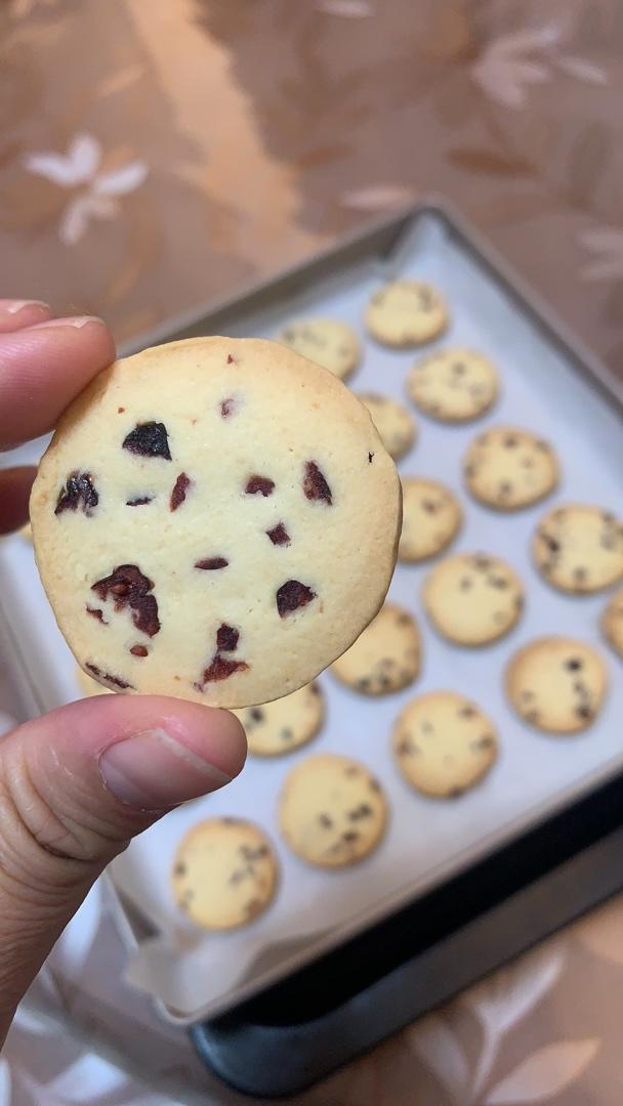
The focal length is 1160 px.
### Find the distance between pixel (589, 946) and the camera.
Seen from the camera, pixel (589, 946) lies at a depth of 8 inches.

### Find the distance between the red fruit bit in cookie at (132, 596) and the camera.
Seen from the camera, the red fruit bit in cookie at (132, 596) lies at a depth of 6 inches.

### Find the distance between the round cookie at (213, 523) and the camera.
Seen from the camera, the round cookie at (213, 523) lies at a depth of 6 inches.

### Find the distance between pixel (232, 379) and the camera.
Seen from the camera, pixel (232, 379) lies at a depth of 6 inches.

